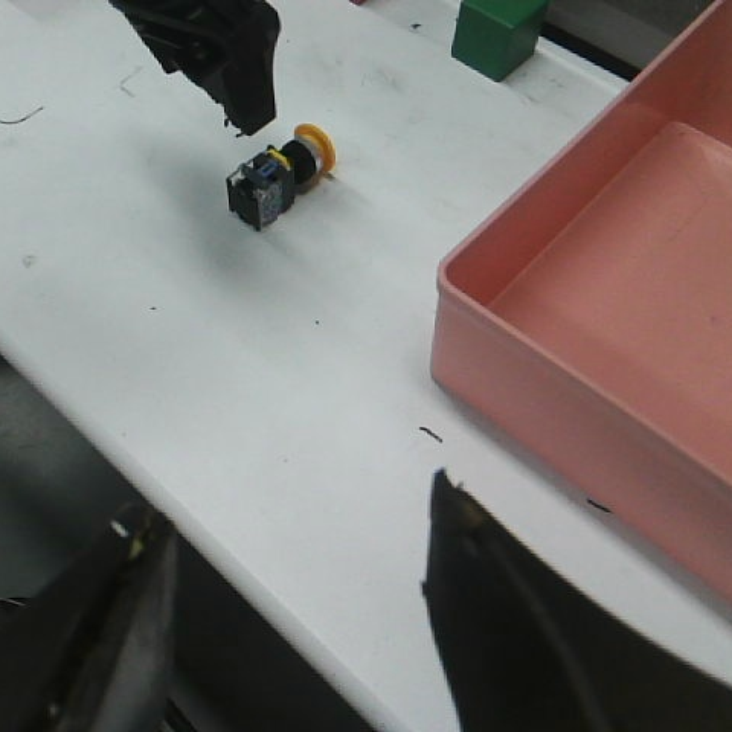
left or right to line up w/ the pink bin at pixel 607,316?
Right
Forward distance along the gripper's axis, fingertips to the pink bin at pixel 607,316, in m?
0.35 metres
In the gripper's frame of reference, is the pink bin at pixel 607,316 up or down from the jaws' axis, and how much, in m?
Down 0.08 metres
